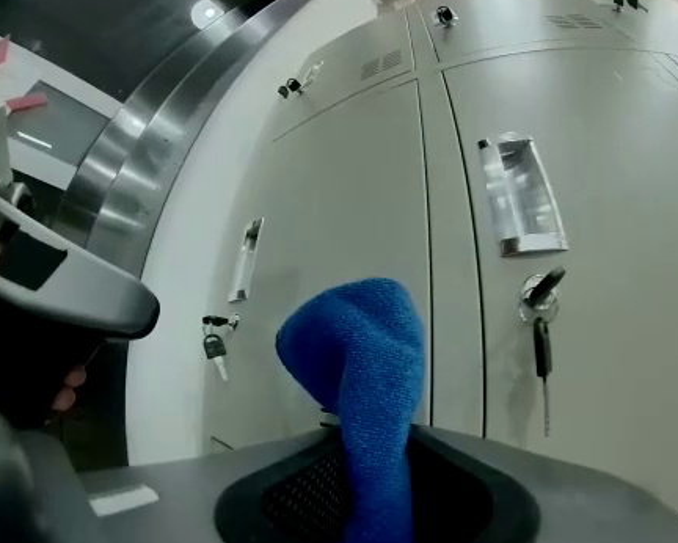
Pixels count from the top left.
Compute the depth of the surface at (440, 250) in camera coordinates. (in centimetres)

15 cm from the camera.

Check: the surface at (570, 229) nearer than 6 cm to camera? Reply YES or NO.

NO

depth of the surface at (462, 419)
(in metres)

Its depth is about 0.10 m.

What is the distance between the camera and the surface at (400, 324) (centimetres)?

It's 9 cm away.

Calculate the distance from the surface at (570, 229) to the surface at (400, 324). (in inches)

Around 5 in.

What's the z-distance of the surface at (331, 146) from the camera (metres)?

The depth is 0.28 m.

